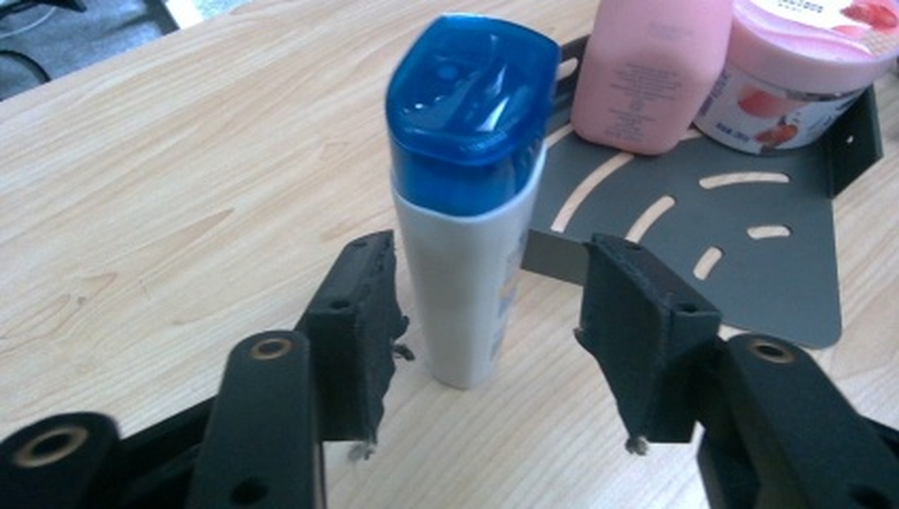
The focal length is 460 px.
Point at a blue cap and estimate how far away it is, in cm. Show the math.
Pixel: (473, 83)
Edges: (387, 95), (543, 134)
Apparent span = √((543 − 387)² + (134 − 95)²) = 161 px
Real span ≈ 3.3 cm
Depth = focal length × real span / apparent span = 460 × 3.3 / 161 = 9.4 cm
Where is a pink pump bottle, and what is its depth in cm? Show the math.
Pixel: (656, 45)
Edges: (585, 55), (714, 83)
Apparent span = √((714 − 585)² + (83 − 55)²) = 132 px
Real span ≈ 6.7 cm
Depth = focal length × real span / apparent span = 460 × 6.7 / 132 = 23.3 cm
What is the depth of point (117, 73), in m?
0.347
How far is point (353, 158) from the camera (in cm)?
30.1
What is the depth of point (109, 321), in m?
0.248
